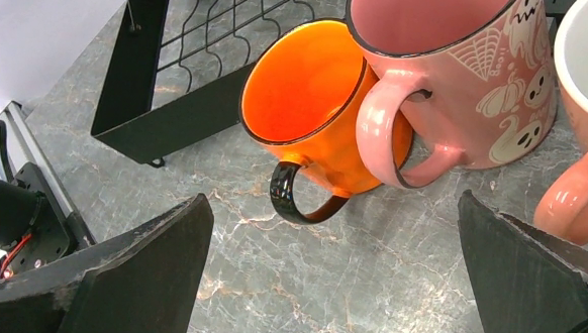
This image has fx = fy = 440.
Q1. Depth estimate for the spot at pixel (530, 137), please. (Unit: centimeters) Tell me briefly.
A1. Roughly 22.9 cm from the viewpoint.

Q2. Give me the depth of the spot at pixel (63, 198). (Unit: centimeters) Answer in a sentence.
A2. It's about 51.1 cm away.

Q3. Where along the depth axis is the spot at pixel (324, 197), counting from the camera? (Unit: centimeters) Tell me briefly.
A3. Somewhere near 31.4 cm.

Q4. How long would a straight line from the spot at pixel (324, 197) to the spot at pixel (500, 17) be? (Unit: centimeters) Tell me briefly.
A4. About 18.4 cm.

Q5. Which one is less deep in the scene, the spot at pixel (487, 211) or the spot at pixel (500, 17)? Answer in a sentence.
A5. Pretty sure it's the spot at pixel (487, 211).

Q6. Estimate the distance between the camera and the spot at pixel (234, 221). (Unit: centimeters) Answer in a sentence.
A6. I'd estimate 35.3 cm.

